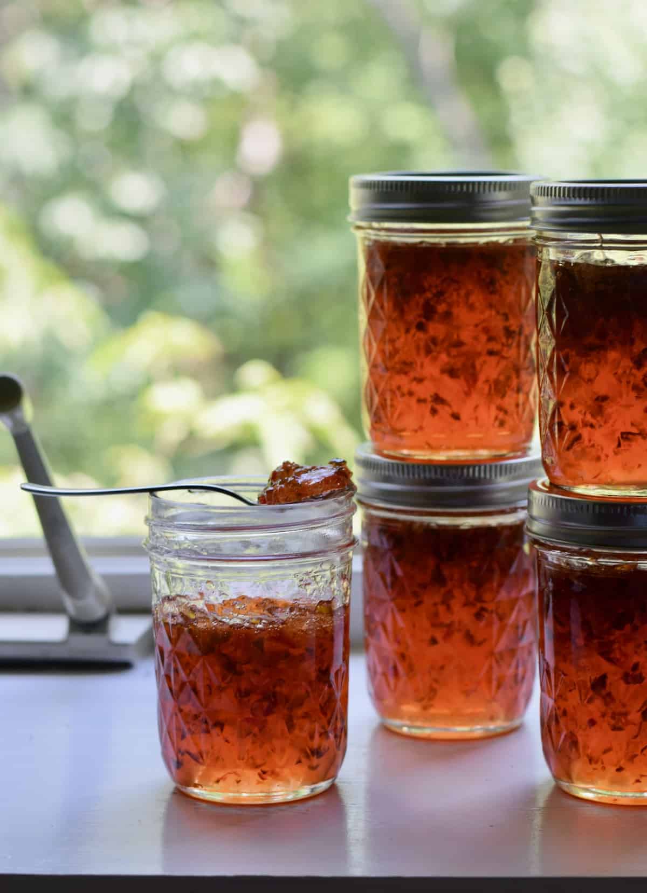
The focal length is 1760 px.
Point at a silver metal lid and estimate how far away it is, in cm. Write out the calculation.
Position in the image: (440, 196)
Opposite edges: (349, 197), (529, 196)
Size in the image = sqrt((529 - 349)**2 + (197 - 196)**2) = 180 px
Real size ~ 6.4 cm
Distance from the camera = focal length * real size / size in the image = 1760 * 6.4 / 180 = 62.6 cm
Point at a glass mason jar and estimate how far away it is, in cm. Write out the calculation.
Position in the image: (250, 642)
Opposite edges: (245, 479), (255, 800)
Size in the image = sqrt((255 - 245)**2 + (800 - 479)**2) = 321 px
Real size ~ 10.8 cm
Distance from the camera = focal length * real size / size in the image = 1760 * 10.8 / 321 = 59.2 cm
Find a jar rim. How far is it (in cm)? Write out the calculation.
Position in the image: (241, 513)
Opposite edges: (150, 507), (355, 509)
Size in the image = sqrt((355 - 150)**2 + (509 - 507)**2) = 205 px
Real size ~ 6.9 cm
Distance from the camera = focal length * real size / size in the image = 1760 * 6.9 / 205 = 59.2 cm
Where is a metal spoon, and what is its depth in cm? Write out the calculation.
Position in the image: (117, 490)
Opposite edges: (20, 488), (258, 503)
Size in the image = sqrt((258 - 20)**2 + (503 - 488)**2) = 238 px
Real size ~ 8.1 cm
Distance from the camera = focal length * real size / size in the image = 1760 * 8.1 / 238 = 59.9 cm
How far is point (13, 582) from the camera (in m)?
0.83
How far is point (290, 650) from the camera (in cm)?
58.4
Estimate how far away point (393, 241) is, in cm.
64.0
